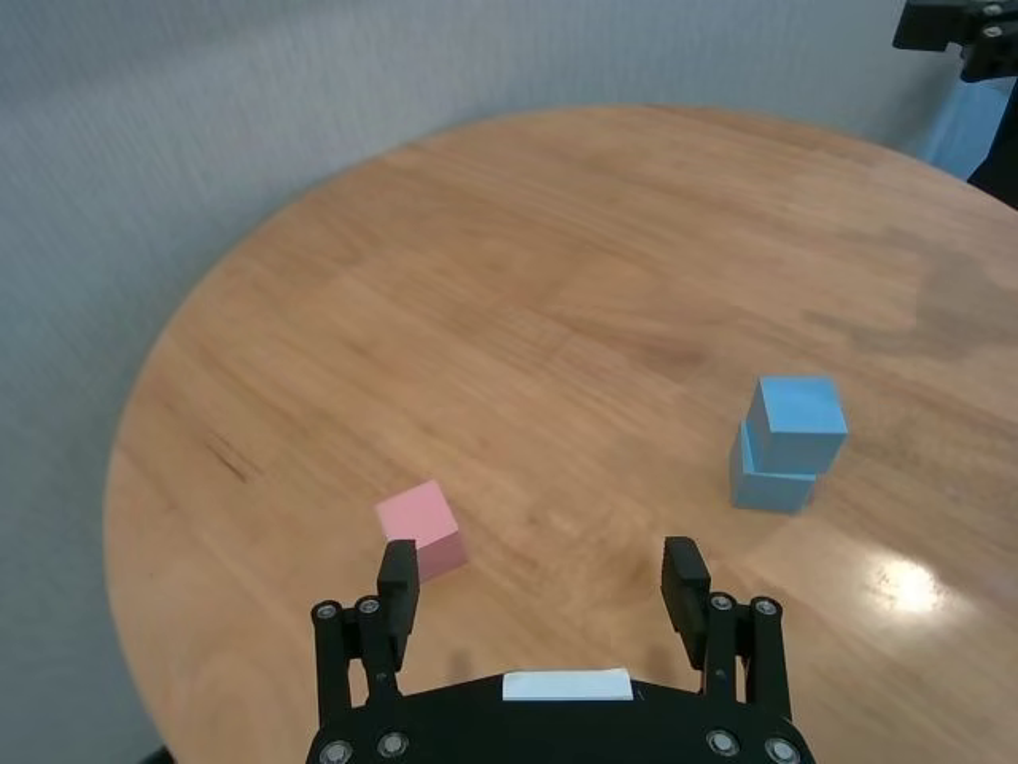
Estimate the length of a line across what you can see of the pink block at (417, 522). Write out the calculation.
True size ≈ 3.9 cm
Edges: (404, 492), (440, 572)
Size in pixels = √((440 - 404)² + (572 - 492)²) = 88 px
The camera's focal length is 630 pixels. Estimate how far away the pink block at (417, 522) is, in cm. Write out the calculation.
Distance from the camera = focal length × true size / size in pixels = 630 × 3.9 / 88 = 27.9 cm
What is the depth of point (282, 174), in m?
0.507
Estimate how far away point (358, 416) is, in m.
0.350
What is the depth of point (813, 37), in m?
0.790
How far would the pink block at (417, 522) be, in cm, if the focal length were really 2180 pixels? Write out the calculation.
Distance from the camera = focal length × true size / size in pixels = 2180 × 3.9 / 88 = 96.6 cm
